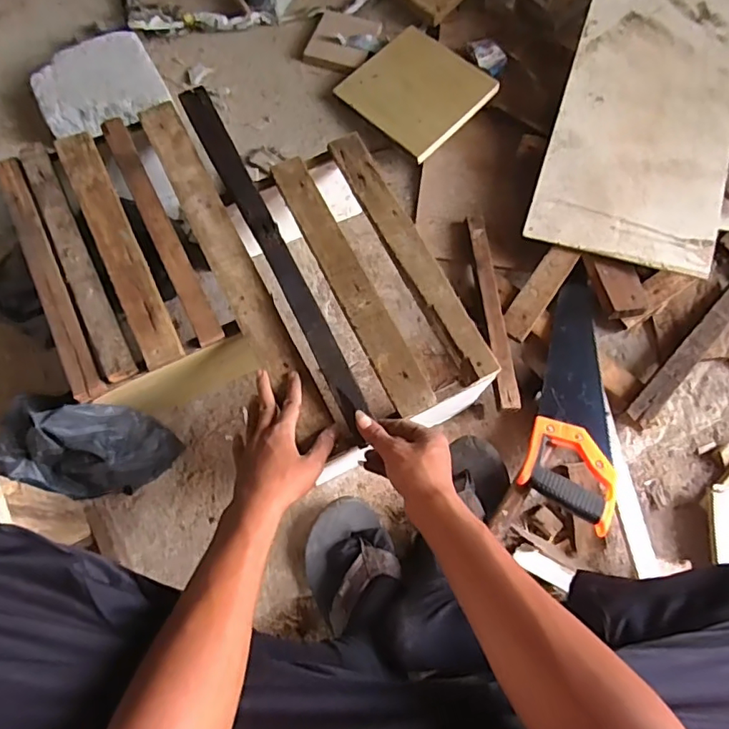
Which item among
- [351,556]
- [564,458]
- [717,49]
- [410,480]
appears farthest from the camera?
[717,49]

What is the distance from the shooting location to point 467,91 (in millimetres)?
897

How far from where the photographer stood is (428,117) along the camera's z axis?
892 mm

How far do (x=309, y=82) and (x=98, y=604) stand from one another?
919mm

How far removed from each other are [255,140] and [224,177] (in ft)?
0.902

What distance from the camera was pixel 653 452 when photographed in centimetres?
78.0

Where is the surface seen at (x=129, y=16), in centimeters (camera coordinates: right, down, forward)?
(-43.1, -63.8, 98.1)

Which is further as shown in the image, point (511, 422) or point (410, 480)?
point (511, 422)

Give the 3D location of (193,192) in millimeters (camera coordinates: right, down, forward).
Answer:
(-224, -226, 698)

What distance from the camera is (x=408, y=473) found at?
49.8 cm

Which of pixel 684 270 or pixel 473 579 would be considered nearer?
pixel 473 579

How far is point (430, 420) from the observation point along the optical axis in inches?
29.49

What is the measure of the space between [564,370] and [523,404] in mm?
89

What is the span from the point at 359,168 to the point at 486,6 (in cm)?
57.7

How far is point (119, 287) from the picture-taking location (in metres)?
0.650

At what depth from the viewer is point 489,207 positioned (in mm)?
868

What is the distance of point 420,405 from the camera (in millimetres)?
604

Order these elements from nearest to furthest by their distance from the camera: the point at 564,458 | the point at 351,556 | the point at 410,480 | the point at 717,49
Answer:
the point at 410,480, the point at 351,556, the point at 564,458, the point at 717,49

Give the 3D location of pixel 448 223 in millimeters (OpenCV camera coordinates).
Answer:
(140, -232, 873)

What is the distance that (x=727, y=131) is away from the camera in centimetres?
81.2

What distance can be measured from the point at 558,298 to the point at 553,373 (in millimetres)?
128

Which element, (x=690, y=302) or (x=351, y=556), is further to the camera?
(x=690, y=302)

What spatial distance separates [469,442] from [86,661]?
49.5 cm
